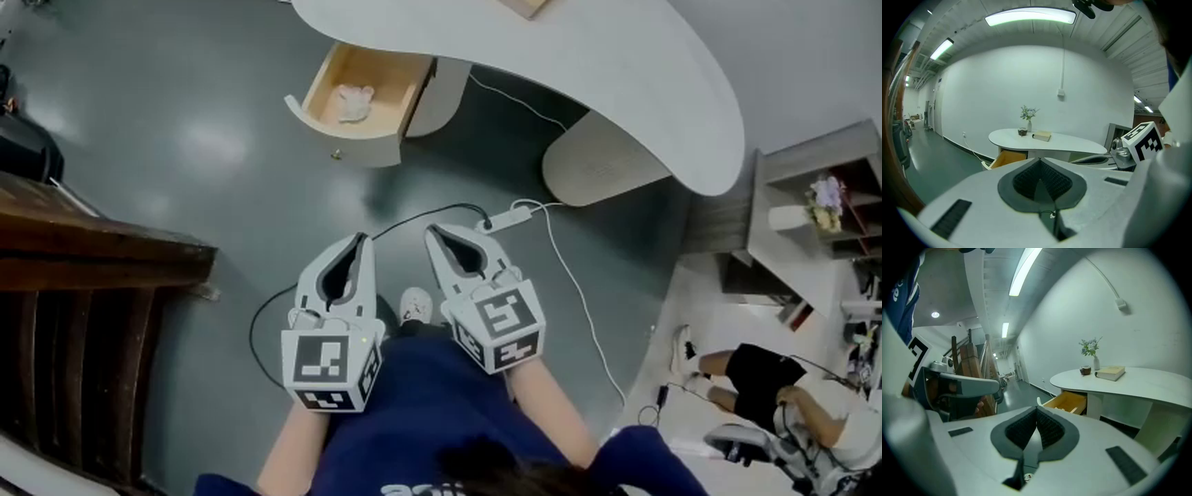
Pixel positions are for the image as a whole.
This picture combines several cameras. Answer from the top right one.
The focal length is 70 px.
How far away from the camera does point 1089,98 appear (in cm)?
97.9

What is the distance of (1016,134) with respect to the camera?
727mm

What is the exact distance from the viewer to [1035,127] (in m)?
1.05

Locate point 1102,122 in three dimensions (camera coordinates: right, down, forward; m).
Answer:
(1.087, -0.010, 1.004)

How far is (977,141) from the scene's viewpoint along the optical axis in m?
1.12

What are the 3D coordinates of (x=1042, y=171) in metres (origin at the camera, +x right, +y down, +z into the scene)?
(0.006, 0.069, 0.093)

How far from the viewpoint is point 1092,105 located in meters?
0.99

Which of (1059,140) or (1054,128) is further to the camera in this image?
(1054,128)

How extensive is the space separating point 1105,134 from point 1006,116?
1.69 metres

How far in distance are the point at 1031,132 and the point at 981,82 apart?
4.111 feet

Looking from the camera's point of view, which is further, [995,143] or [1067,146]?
[1067,146]

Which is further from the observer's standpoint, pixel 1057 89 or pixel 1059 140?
pixel 1057 89

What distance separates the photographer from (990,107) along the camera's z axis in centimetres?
104.8

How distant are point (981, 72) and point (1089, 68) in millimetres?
1927

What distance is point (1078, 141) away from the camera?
2.523 ft

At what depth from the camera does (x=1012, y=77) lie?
99.1cm

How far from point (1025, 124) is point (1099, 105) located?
1.24 meters
